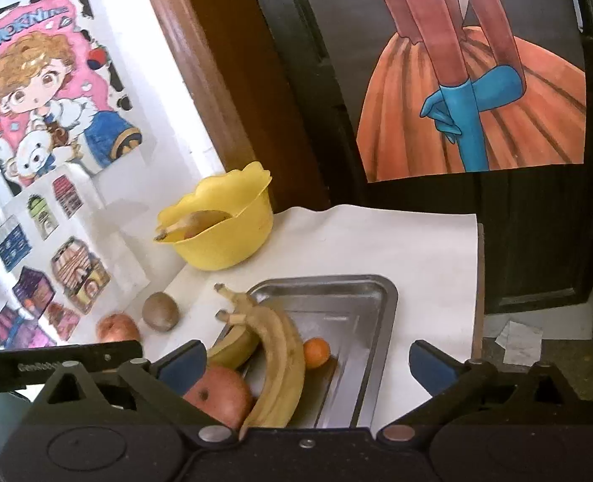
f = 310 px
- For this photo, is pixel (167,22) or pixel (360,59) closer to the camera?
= pixel (167,22)
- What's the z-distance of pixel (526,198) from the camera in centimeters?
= 65.2
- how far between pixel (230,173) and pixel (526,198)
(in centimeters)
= 72.4
